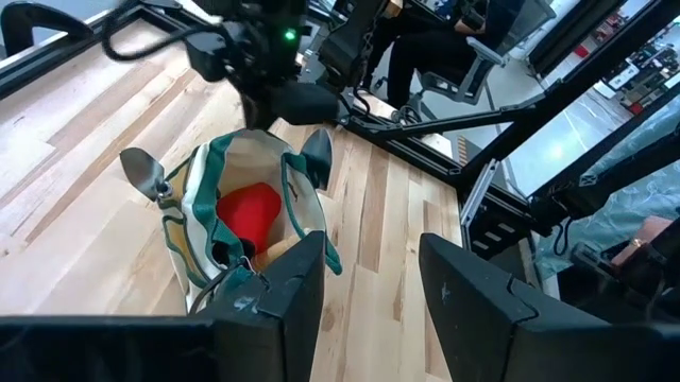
**How far back from the lens is point (x=438, y=170) in centimetres? Answer in JSON.**
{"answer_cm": 76.9}

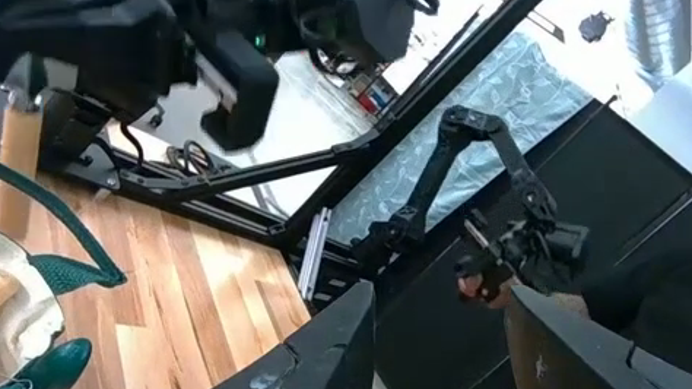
**How far back from the lens is point (x=53, y=122) in centimetres? Answer in JSON.**
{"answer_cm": 53.9}

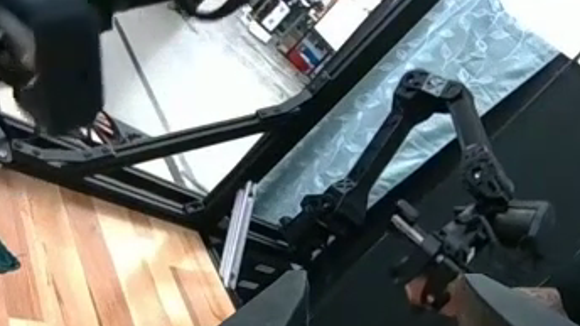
**How far back from the lens is point (x=560, y=53) in centimetres? Answer in JSON.**
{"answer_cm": 204.7}

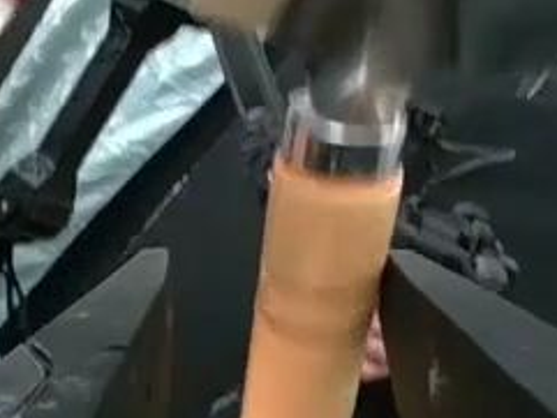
**How far back from the lens is point (x=121, y=151) in centimetres? Answer in JSON.**
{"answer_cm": 202.4}

